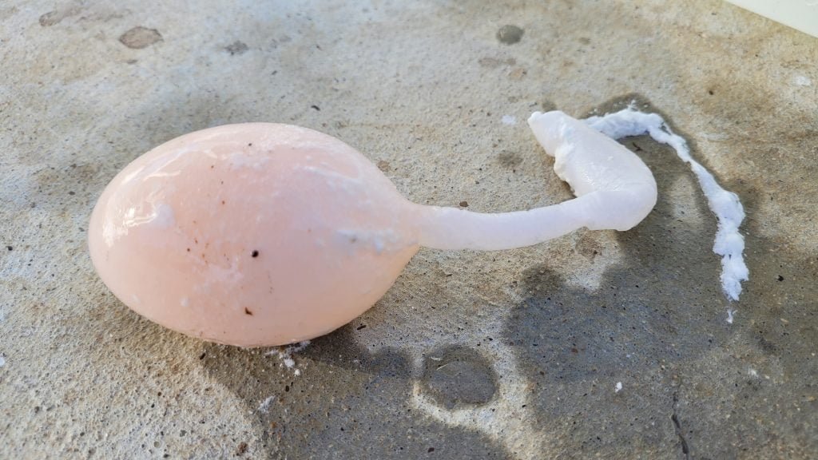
how wide is the pink egg at (313, 226), more than 1.9 centimeters? yes
Along whichever side is longest, how long is the pink egg at (313, 226) in centimetres? 10.5 centimeters
